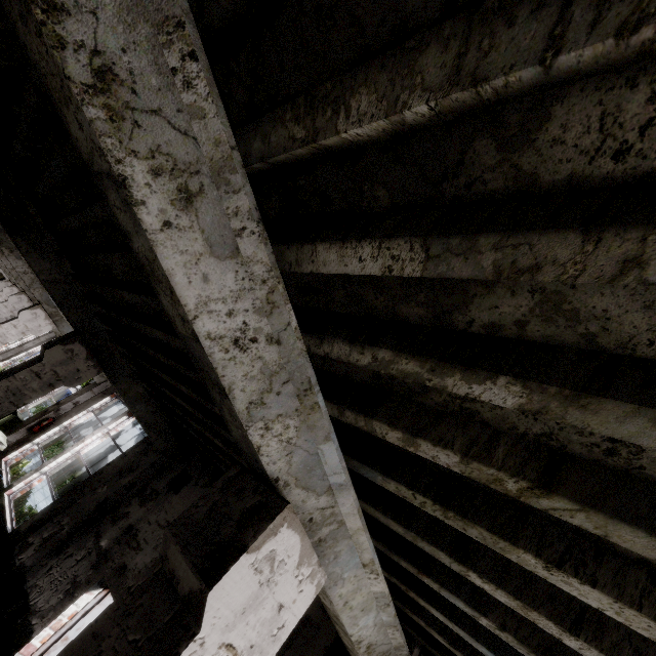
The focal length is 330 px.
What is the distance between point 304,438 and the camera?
190cm

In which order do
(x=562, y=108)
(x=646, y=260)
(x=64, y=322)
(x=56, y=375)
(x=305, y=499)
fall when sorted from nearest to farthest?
(x=646, y=260)
(x=562, y=108)
(x=305, y=499)
(x=56, y=375)
(x=64, y=322)

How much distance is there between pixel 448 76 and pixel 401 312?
93 centimetres

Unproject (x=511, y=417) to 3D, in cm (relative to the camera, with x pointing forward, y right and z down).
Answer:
(146, 82, 40)

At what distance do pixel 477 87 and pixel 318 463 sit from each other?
6.28ft

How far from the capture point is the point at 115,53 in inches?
41.9

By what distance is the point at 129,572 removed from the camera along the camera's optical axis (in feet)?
17.7

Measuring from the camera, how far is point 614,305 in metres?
1.00

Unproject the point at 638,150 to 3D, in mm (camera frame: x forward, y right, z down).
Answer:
(808, 764, -438)

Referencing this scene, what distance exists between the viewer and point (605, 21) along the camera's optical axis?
639 mm

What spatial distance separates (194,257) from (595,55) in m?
1.33

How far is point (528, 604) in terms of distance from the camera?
1816mm

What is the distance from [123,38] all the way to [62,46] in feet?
0.59

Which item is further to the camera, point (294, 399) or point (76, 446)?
point (76, 446)

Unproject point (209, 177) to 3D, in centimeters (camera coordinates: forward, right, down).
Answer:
(129, -46, -59)

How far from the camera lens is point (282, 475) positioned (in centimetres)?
192

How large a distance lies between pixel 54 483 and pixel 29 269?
48.0 feet

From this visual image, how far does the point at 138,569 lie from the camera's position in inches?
213

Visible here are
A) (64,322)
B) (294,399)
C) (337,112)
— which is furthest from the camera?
(64,322)

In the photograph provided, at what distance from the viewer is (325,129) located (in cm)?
117

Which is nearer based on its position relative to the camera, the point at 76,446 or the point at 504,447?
the point at 504,447

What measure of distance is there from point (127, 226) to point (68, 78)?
48cm

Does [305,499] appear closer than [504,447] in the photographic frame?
No
